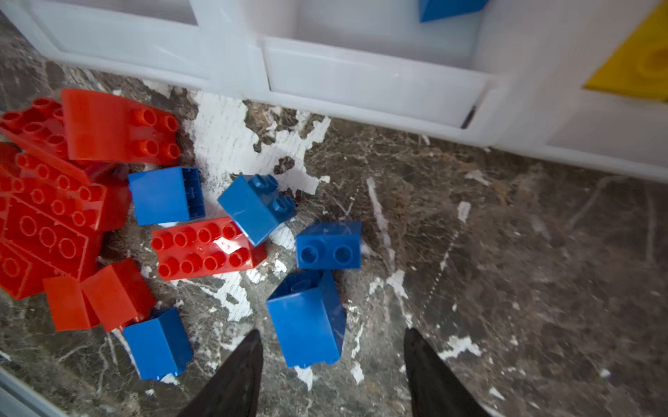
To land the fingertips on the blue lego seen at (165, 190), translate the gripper 4 in to the left, 1 in up and 3 in forward.
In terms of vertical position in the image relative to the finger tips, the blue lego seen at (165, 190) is further up.
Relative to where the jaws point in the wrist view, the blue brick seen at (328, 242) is 1 in up.
